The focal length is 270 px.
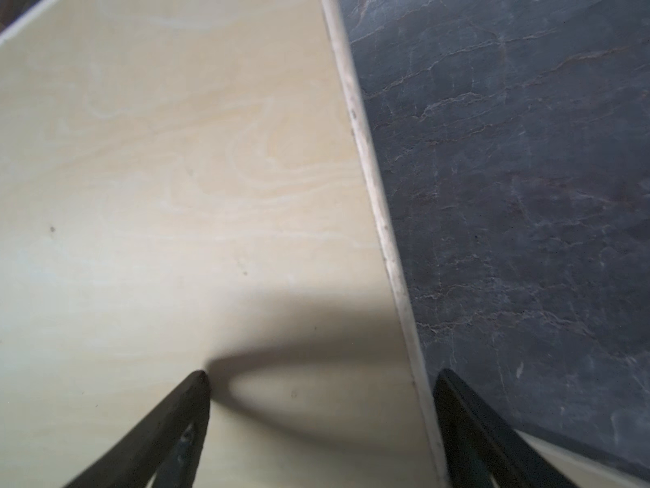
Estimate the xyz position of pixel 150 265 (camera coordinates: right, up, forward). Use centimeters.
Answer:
(-5.9, -0.7, 9.2)

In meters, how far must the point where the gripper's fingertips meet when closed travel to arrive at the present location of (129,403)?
0.075

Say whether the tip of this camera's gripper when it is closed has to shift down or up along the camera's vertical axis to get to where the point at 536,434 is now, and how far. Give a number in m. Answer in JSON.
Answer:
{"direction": "down", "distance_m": 0.045}

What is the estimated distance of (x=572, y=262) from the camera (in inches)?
6.22

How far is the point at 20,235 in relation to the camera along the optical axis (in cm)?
10.4

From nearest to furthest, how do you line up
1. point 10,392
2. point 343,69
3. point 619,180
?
point 343,69 → point 10,392 → point 619,180

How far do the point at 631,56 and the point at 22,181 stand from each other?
316mm

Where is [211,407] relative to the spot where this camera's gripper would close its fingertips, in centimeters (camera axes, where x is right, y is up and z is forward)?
(-4.0, -0.5, 0.1)

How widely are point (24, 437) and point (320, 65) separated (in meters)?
0.189

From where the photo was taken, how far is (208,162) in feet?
0.263

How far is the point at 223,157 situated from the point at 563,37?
24.8cm

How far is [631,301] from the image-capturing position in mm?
141

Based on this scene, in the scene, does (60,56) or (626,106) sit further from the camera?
(626,106)

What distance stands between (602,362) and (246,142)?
0.194 m

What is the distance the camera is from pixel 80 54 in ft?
0.284

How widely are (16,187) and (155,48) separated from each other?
7.8cm

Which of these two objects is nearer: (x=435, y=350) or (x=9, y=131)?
(x=9, y=131)

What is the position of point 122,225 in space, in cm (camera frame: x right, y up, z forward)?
(-6.9, 0.6, 9.1)

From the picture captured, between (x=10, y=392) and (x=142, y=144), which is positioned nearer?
(x=142, y=144)

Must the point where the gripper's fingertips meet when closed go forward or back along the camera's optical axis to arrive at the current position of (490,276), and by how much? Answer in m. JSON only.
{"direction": "forward", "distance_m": 0.082}

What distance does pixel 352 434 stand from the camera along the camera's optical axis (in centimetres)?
8.6

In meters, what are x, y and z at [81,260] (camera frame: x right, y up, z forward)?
(-0.088, -0.005, 0.098)

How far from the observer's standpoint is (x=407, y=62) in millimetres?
264

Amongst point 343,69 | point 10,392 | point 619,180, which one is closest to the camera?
point 343,69

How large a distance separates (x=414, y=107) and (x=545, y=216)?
0.448 ft

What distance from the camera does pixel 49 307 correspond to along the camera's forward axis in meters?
0.105

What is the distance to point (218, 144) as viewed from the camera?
78 mm
